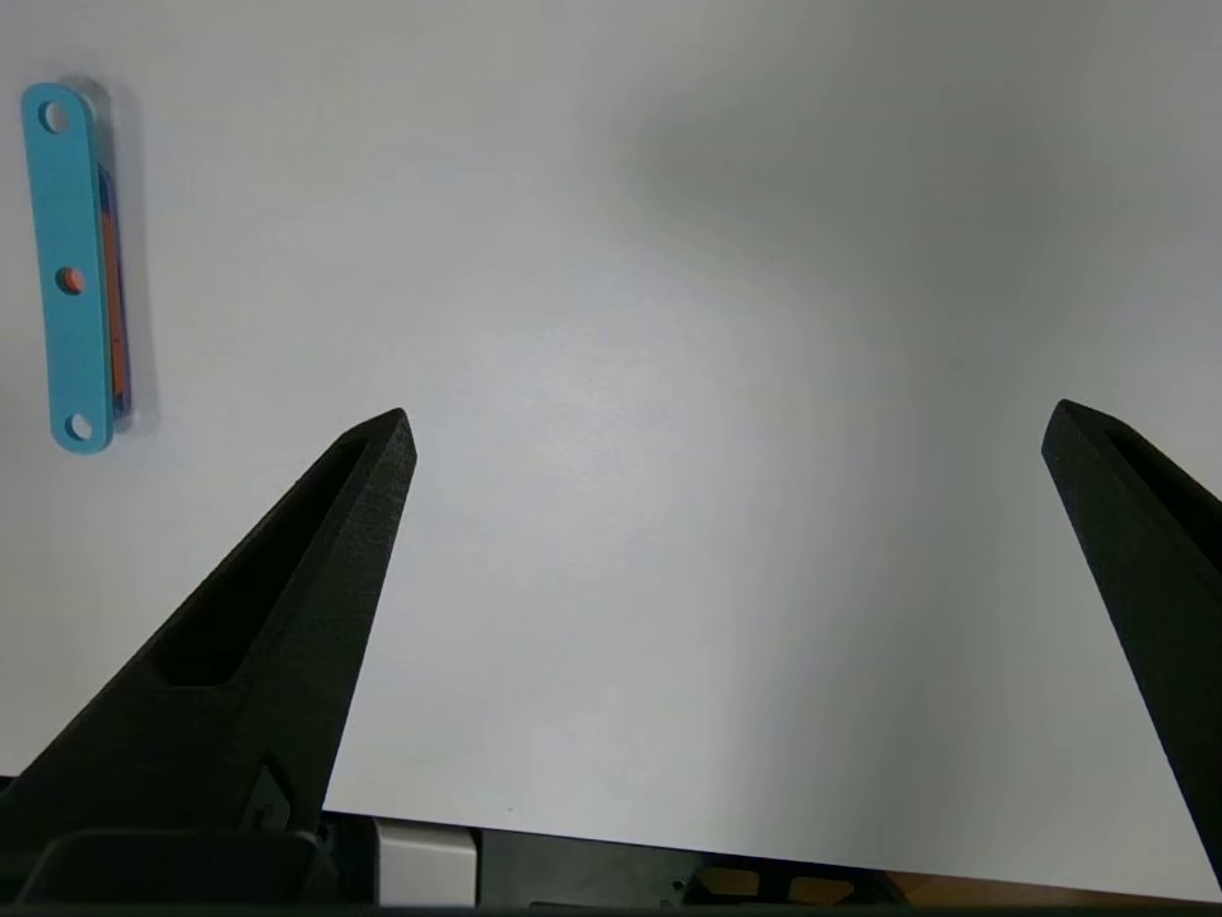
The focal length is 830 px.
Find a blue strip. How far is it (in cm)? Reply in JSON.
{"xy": [64, 163], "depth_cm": 25.6}
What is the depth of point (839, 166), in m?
0.263
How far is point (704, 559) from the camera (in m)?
0.303
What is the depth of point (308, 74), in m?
0.259
